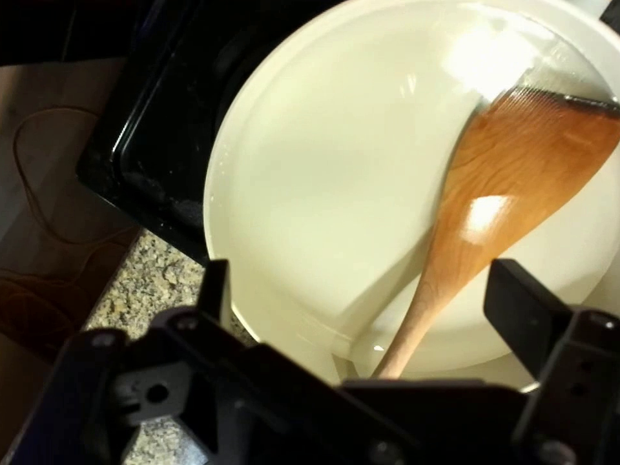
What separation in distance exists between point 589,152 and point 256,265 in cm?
23.3

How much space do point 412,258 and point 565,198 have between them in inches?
4.20

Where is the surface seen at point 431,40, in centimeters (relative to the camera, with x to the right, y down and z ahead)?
(7.5, -11.9, 30.0)

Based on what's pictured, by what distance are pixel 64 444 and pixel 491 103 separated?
1.020ft

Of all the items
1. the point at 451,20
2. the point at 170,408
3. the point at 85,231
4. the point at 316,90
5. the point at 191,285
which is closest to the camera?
the point at 170,408

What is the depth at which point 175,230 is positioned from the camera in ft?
1.276

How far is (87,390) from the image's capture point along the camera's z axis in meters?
0.089

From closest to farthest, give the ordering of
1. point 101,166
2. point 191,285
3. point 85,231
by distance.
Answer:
point 101,166, point 191,285, point 85,231

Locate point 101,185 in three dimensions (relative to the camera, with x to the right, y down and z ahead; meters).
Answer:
(-0.172, -0.039, 0.378)

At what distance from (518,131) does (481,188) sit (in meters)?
0.041

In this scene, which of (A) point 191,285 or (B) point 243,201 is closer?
(B) point 243,201

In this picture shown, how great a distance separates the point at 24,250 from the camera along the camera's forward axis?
150.1 cm

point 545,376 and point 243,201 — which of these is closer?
point 545,376

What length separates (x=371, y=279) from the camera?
0.374m

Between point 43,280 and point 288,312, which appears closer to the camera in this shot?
point 288,312

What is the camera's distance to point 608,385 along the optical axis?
91 millimetres

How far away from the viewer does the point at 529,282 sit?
143 mm

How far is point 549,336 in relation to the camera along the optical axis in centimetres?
13.2

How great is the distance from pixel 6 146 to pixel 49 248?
340 mm

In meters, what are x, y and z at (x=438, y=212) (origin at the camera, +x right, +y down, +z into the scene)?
(0.091, -0.014, 0.349)

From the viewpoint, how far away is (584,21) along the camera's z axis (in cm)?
25.9

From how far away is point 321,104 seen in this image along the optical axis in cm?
32.4

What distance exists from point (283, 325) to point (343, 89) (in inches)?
7.10
